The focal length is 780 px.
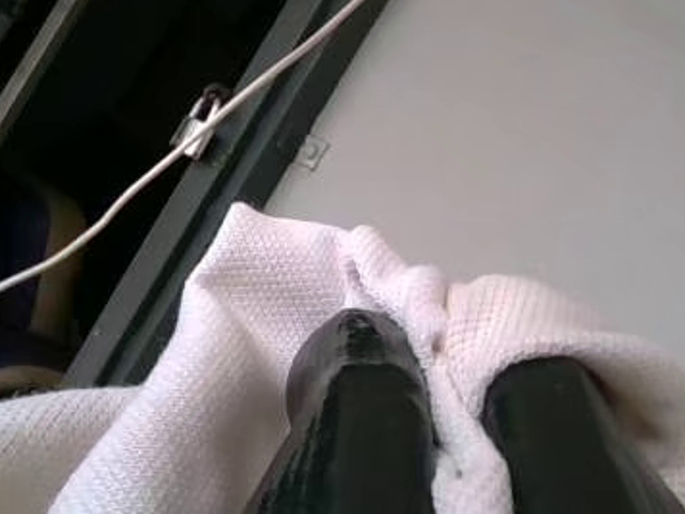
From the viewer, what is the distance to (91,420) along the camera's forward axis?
86 millimetres

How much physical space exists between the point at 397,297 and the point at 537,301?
0.052 feet

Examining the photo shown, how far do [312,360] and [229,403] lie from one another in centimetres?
1.3

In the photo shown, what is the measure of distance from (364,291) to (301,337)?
1.1cm

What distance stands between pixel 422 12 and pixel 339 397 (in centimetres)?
79.5

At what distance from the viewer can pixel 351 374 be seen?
0.226ft

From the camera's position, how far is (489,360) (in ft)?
0.241

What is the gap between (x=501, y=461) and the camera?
0.064m

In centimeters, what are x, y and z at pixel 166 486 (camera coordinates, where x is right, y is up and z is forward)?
(-1.6, -2.1, 7.1)

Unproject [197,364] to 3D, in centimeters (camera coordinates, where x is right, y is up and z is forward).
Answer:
(-1.6, -1.2, 8.8)

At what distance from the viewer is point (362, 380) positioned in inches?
2.66

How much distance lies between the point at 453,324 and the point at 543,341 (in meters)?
0.011

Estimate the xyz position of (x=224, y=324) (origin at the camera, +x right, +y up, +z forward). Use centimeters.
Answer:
(-1.5, -0.8, 9.7)

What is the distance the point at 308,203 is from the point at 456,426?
0.750 meters

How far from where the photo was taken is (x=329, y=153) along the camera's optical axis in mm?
816

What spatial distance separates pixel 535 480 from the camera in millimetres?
61

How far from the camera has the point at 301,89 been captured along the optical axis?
0.835 meters

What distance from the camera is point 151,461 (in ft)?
0.236
